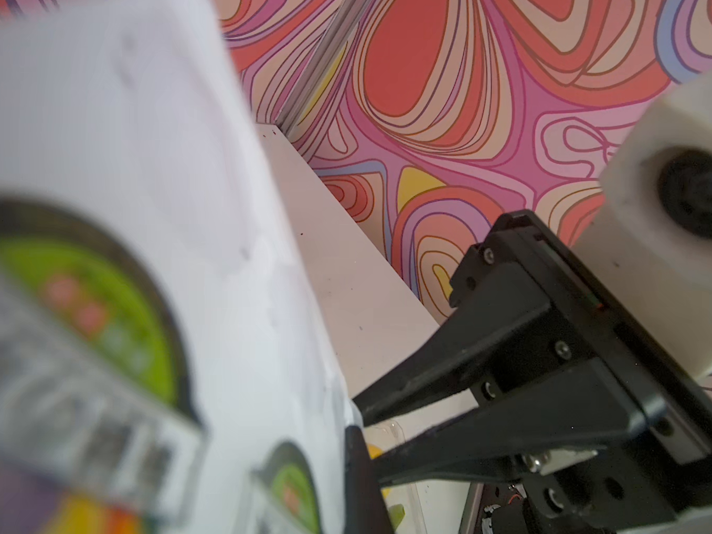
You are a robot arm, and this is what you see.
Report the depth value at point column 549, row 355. 142 mm
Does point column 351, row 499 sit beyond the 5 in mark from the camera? no
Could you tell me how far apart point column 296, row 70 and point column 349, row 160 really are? 220 mm
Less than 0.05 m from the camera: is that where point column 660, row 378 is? no
